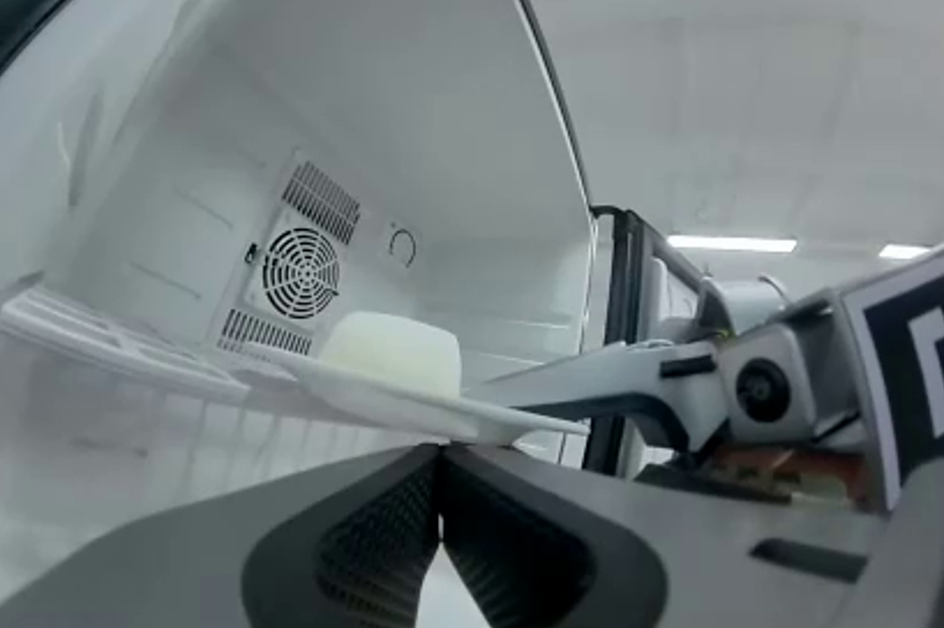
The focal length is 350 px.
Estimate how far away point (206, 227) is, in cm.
23.4
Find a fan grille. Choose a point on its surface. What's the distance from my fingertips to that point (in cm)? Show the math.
Where the fingertips would meet: at (451, 438), depth ~ 11.0 cm
Fan grille: at (301, 264), depth ~ 29.6 cm
Forward = object depth - fingertip depth = 29.6 - 11.0 = 18.6 cm
Right of the fingertips ~ -11.9 cm
Down from the fingertips ~ -6.6 cm
Total distance = sqrt(forward**2 + right**2 + down**2) = sqrt(18.6**2 + (-11.9)**2 + (-6.6)**2) = 23.0 cm
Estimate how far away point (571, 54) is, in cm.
234.6
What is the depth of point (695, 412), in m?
0.11
